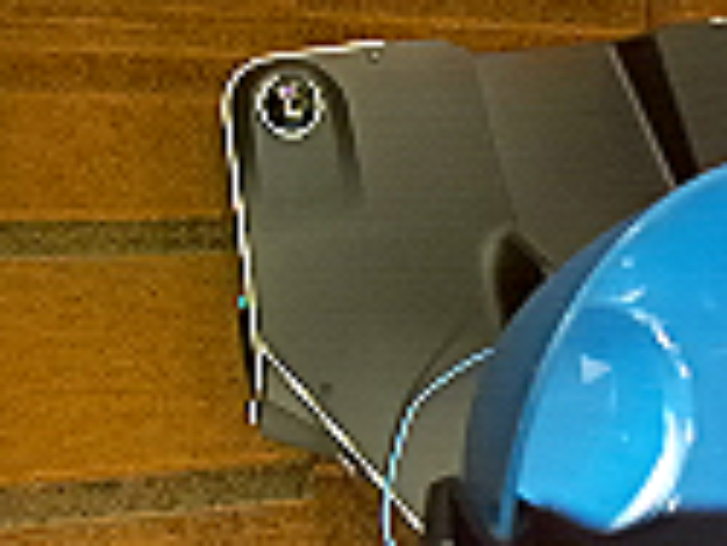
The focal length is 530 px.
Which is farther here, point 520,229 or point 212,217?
point 212,217

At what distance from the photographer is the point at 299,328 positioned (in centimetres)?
41.2

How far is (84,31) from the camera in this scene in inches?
28.45

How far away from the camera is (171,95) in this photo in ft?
2.37

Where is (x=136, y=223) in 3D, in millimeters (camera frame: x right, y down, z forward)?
(-297, -65, 698)

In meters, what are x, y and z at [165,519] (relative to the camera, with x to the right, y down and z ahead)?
(-0.255, 0.320, 0.686)

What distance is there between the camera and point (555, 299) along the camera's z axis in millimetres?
127

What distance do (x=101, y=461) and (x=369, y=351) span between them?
1.410ft

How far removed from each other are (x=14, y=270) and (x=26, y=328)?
7.7 cm

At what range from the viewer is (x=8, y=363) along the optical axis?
2.201 feet

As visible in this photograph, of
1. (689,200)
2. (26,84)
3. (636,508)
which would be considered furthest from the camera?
(26,84)

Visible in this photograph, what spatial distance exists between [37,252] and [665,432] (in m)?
0.73

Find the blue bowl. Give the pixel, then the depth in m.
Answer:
[671,380], 0.179 m

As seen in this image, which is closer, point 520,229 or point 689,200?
point 689,200

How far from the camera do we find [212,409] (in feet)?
2.32

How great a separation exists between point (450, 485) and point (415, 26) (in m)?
0.78

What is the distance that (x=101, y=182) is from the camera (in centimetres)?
68.7

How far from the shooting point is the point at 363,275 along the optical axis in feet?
1.41
